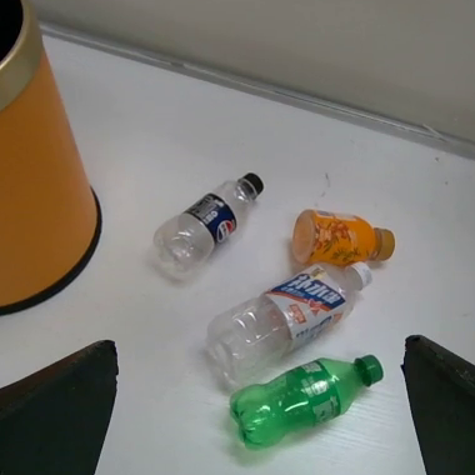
Along the gripper's pointing direction, the green bottle at <315, 393> lies ahead of the fingertips by 14.4 cm.
The approach-axis offset between the TCP and the small bottle at <331, 238> is 31.1 cm.
The horizontal offset in the image from the tool tip to the green bottle at <315, 393> is 4.2 cm to the right.
The small bottle at <331, 238> lies to the gripper's right.
